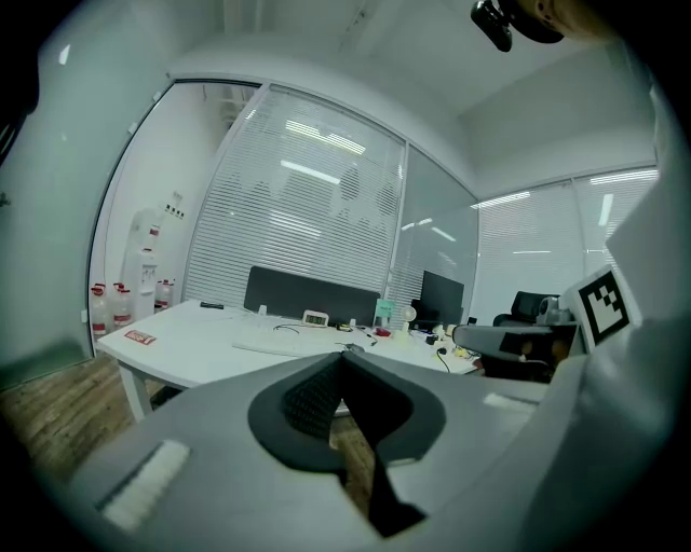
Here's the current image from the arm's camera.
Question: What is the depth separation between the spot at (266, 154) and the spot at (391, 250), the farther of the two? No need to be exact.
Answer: ~337 millimeters.

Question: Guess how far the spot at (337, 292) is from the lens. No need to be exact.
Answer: ~959 millimeters.

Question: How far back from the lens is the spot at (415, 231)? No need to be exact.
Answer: ~1253 millimeters.

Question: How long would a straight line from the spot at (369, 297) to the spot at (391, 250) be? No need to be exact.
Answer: ~389 millimeters.

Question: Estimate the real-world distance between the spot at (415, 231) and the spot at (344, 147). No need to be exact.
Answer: ~857 millimeters.

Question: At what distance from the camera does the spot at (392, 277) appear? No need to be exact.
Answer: ~1151 millimeters.

